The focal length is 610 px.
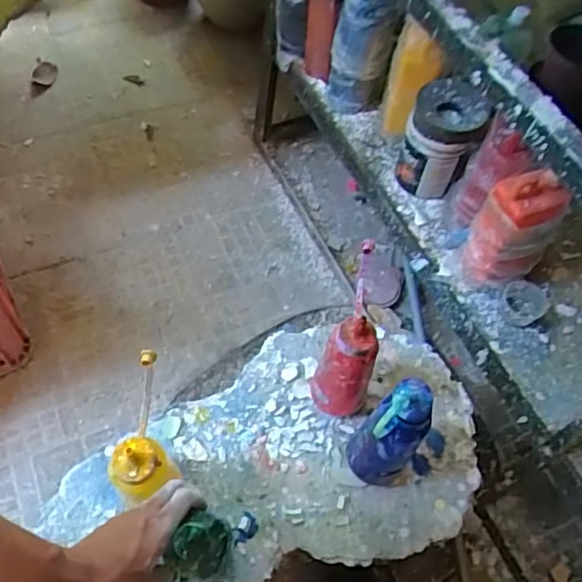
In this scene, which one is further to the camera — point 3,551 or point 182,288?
point 182,288

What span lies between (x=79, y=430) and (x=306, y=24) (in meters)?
0.894

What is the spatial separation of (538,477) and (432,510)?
48.0cm

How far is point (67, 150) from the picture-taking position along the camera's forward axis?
1.518 meters

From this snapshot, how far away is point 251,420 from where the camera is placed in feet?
2.629

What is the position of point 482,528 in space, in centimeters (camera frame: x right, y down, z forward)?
(34.6, 42.8, 110.3)

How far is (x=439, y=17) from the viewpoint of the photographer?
844mm

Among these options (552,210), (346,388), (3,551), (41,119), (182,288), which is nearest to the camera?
(3,551)

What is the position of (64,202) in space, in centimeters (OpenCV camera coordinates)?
(-53.5, -20.8, 144.6)

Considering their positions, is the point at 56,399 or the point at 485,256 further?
the point at 56,399

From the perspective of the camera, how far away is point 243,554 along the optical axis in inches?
28.59

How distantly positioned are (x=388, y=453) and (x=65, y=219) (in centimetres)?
104.8

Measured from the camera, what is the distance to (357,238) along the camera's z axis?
1.422 meters

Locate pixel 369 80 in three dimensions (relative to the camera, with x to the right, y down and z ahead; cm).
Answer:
(14.7, -39.4, 114.8)

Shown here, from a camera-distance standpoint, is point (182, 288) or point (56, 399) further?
point (182, 288)

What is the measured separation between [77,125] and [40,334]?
1.928 feet

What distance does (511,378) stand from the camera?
92.6cm

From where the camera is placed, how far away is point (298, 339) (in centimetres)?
86.8

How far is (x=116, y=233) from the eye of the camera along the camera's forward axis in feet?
4.632

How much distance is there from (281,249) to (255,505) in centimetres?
75.4

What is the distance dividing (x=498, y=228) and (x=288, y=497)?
478 millimetres

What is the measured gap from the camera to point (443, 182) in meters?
1.051

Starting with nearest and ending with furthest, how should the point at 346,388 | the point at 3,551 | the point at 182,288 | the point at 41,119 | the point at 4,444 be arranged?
1. the point at 3,551
2. the point at 346,388
3. the point at 4,444
4. the point at 182,288
5. the point at 41,119
